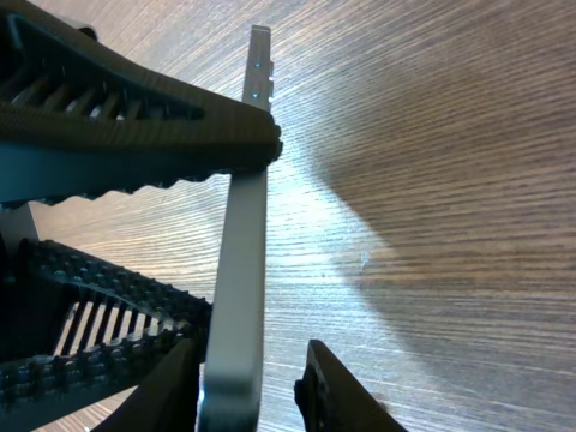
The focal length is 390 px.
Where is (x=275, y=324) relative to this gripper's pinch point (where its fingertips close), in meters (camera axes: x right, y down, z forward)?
(0.001, 0.028, 0.130)

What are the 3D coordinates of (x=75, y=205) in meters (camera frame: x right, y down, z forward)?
(-0.236, -0.011, 0.410)

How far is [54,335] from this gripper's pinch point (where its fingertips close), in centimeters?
7.7

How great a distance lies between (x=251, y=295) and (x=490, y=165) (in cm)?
12.8

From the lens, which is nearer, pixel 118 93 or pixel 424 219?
pixel 118 93

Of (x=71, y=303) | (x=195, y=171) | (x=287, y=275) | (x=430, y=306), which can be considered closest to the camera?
(x=195, y=171)

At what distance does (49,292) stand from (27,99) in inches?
3.16

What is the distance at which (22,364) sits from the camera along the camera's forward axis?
0.363 ft

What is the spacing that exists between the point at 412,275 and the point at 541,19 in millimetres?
108

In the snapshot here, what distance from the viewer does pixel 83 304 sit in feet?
0.444

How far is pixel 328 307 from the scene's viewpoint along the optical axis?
202 millimetres

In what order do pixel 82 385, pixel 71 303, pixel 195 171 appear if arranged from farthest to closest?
pixel 71 303 → pixel 82 385 → pixel 195 171

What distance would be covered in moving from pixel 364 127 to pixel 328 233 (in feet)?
0.181

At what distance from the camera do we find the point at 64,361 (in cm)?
11.3

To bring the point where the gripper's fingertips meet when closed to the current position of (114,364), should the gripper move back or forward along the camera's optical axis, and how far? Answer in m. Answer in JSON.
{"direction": "forward", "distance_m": 0.021}

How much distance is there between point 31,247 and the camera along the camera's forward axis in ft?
0.429

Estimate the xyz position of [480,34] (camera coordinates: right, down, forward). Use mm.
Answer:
(77, -73, 162)

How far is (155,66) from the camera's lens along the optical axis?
1.031 feet

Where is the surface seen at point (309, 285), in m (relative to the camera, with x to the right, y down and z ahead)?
(0.011, 0.037, 0.210)

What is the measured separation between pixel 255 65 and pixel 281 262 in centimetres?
12.5

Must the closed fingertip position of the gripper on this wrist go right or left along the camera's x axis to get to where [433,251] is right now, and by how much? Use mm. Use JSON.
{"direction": "right", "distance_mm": 70}

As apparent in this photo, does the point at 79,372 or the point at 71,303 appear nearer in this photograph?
the point at 79,372

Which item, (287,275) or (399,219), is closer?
(399,219)

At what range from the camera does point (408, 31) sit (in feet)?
0.591

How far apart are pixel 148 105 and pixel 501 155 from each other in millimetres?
134

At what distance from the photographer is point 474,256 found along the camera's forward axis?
0.161m

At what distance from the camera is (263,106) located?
0.106 m
